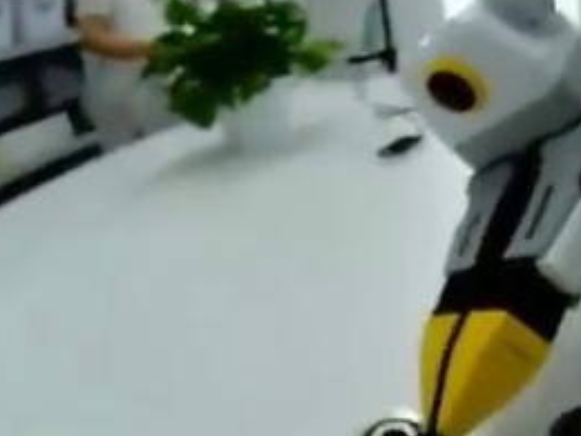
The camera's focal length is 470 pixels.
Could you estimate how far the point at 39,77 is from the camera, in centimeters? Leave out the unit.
256.1
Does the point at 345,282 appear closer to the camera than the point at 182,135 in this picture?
Yes
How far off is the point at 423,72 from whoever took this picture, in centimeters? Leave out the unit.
19.0
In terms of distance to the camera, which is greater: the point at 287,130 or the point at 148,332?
point at 287,130
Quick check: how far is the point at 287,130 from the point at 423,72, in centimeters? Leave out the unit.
72.0
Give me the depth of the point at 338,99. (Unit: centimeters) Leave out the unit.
136.2
